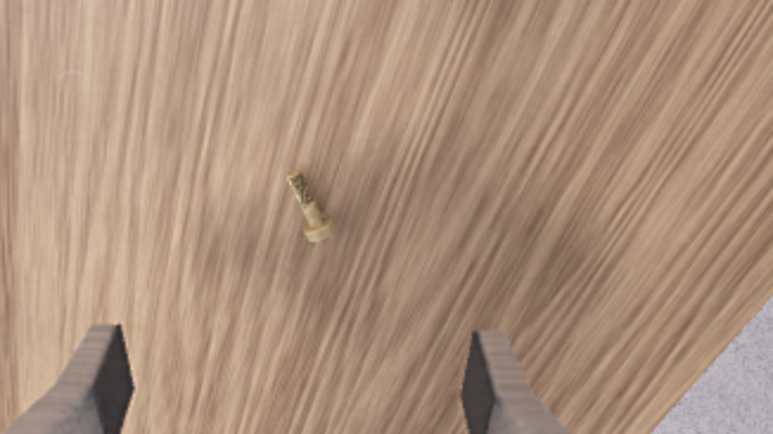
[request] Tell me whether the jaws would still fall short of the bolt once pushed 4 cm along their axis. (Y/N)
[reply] Y
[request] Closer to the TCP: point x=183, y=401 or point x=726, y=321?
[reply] Point x=183, y=401
